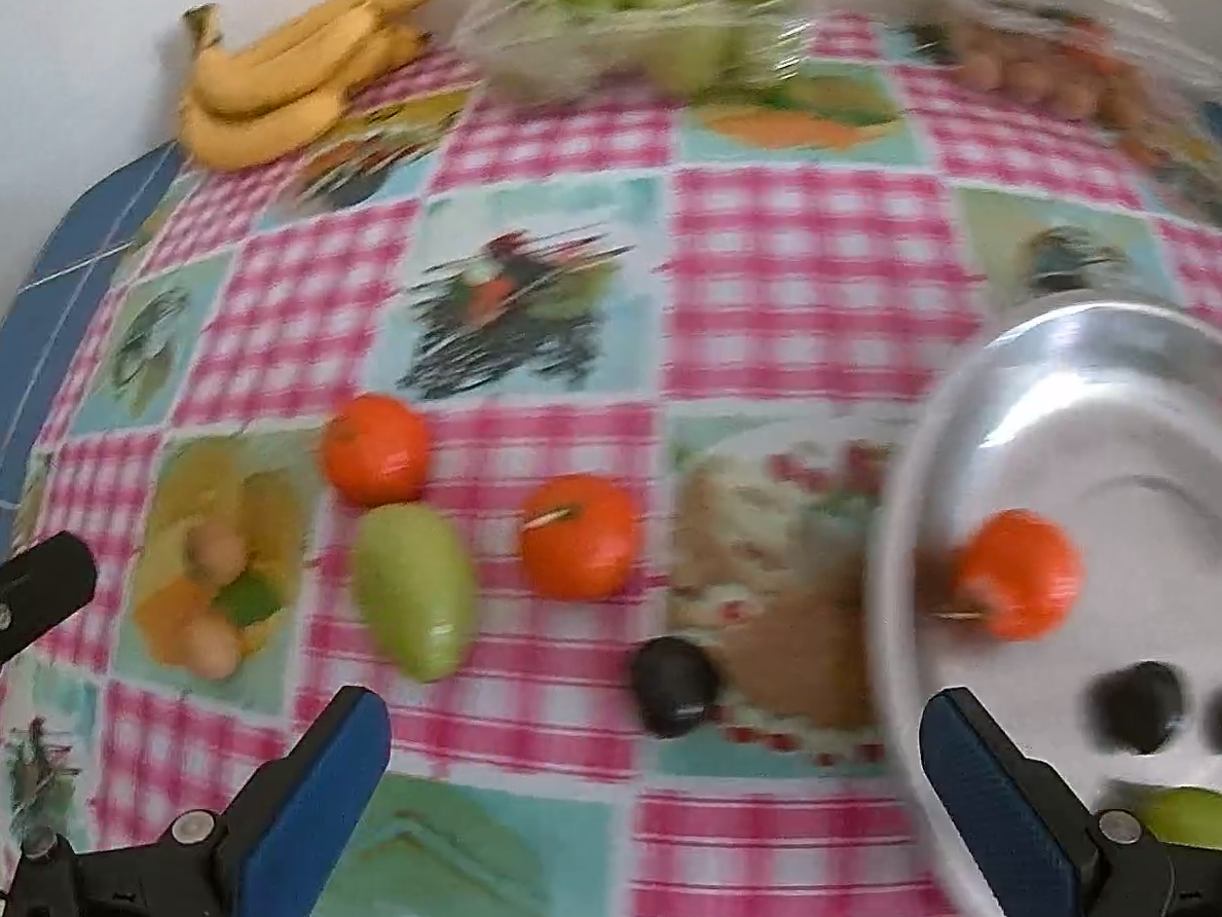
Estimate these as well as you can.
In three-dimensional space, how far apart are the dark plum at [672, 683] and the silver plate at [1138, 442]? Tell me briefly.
I'd say 7.4in.
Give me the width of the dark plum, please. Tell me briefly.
Probably around 0.9in.
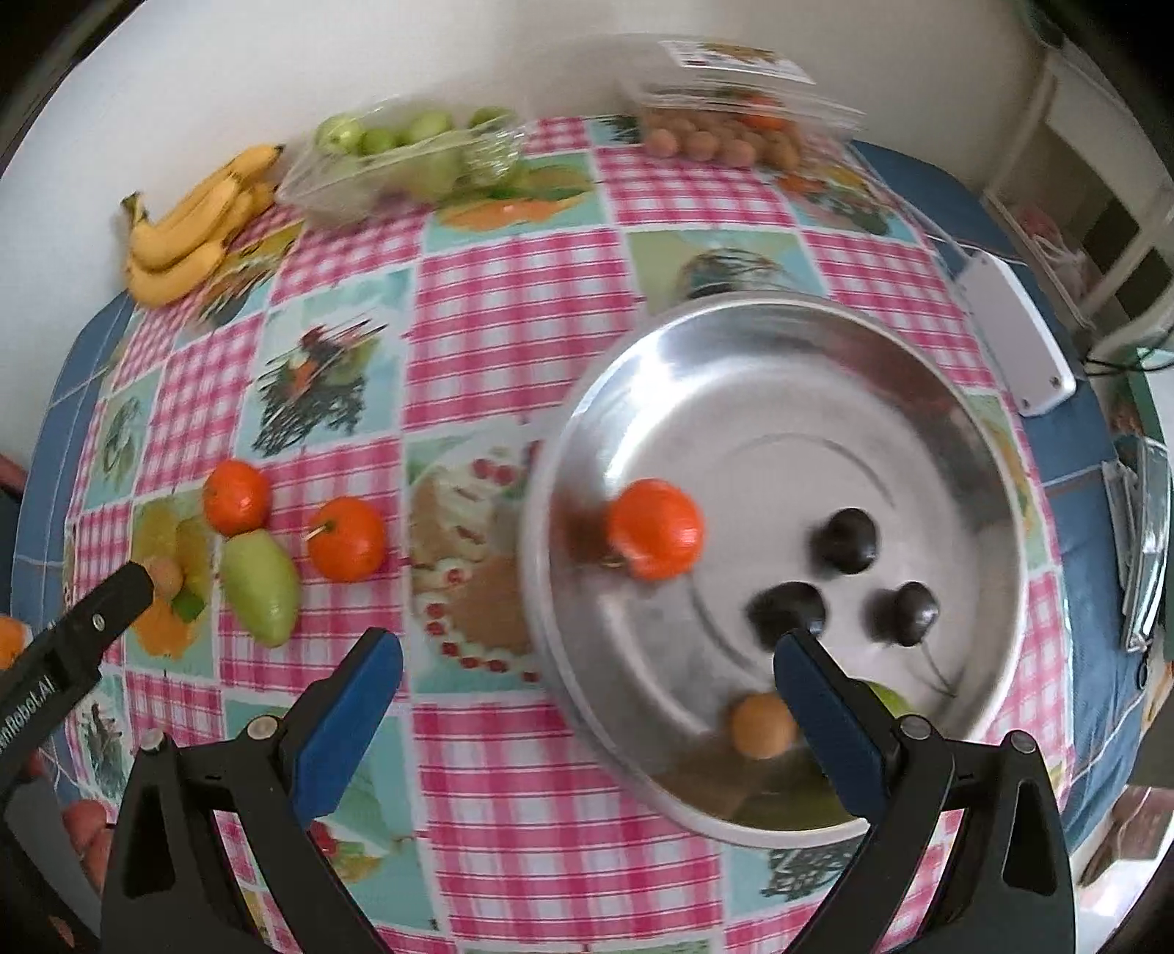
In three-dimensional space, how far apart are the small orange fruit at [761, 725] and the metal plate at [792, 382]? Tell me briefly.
I'd say 6.0in.
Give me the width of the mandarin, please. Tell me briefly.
Probably around 1.2in.
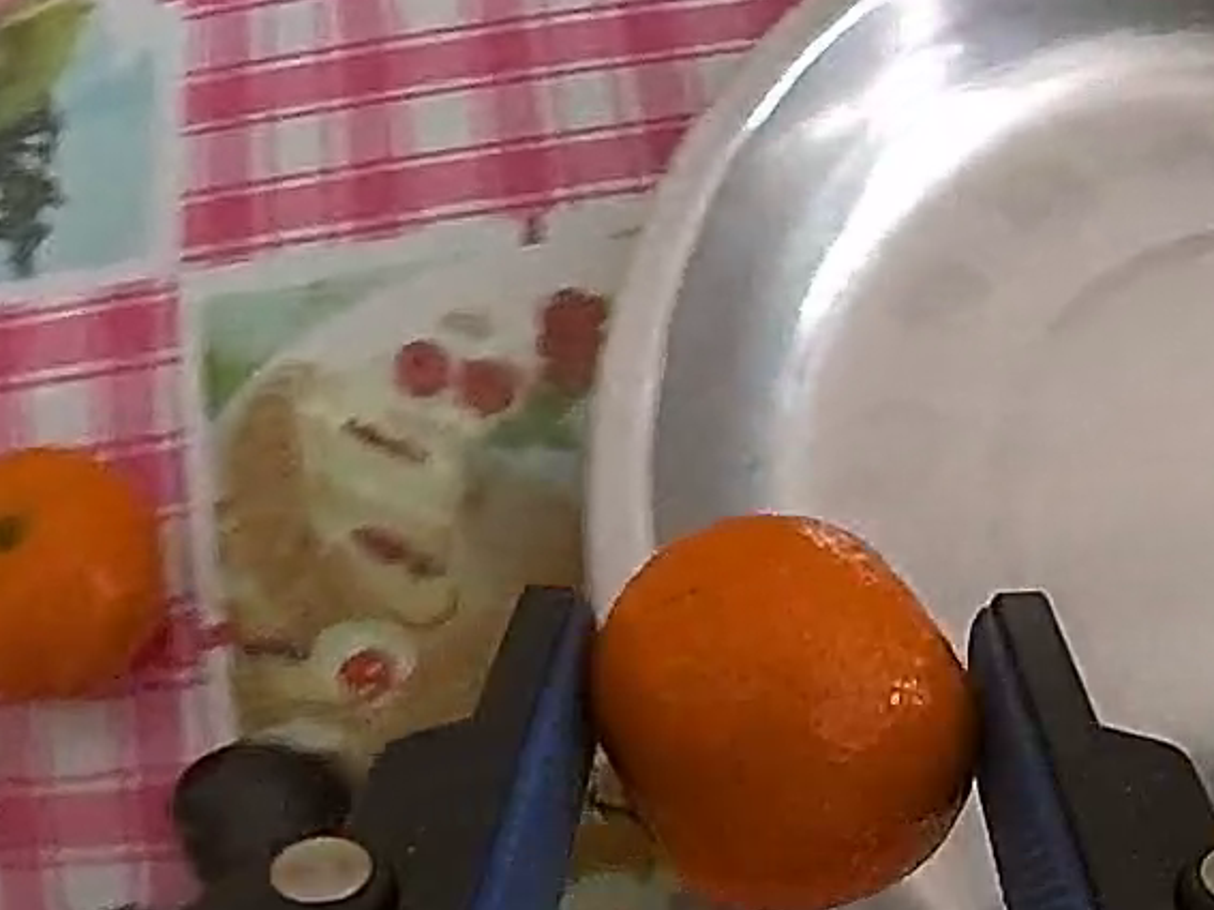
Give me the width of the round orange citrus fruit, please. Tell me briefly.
Probably around 1.1in.
